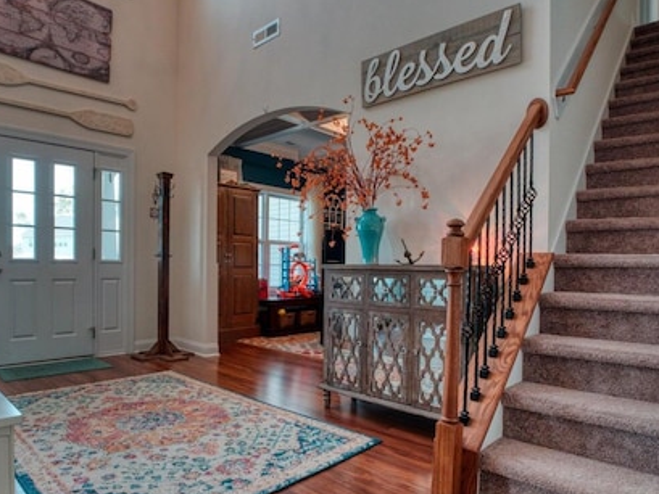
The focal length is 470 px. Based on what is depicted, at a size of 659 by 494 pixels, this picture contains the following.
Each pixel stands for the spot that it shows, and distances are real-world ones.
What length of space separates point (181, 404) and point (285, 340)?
3006mm

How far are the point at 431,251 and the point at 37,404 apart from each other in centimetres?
281

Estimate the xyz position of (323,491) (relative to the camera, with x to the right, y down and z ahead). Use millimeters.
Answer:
(-31, 1054, 1939)

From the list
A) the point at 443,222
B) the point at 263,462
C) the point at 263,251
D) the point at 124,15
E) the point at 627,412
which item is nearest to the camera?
the point at 627,412

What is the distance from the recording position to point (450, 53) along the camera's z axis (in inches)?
125

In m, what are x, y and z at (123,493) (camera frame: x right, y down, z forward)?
(-0.86, 1.03, 1.81)

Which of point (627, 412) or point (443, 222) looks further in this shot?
point (443, 222)

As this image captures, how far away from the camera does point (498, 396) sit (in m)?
2.02

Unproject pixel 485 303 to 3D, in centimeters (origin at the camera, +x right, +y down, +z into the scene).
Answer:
(76, 29, 236)

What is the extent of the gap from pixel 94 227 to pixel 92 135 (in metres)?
0.93

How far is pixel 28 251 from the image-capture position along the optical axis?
4.17 m

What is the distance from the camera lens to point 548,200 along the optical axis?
2.67 m

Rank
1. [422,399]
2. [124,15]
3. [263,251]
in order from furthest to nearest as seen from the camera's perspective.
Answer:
[263,251]
[124,15]
[422,399]

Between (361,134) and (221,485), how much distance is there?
2594 mm

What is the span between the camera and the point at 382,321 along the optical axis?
9.29ft

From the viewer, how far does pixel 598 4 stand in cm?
337

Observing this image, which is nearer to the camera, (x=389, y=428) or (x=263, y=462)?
(x=263, y=462)

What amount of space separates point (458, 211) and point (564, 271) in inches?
28.6

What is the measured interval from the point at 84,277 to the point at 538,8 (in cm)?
432

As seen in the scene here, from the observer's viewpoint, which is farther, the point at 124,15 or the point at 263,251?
the point at 263,251

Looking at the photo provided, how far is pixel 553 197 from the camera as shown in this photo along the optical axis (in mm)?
2709

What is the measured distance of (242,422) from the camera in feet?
8.88

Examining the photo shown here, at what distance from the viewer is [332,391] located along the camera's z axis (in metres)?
3.09
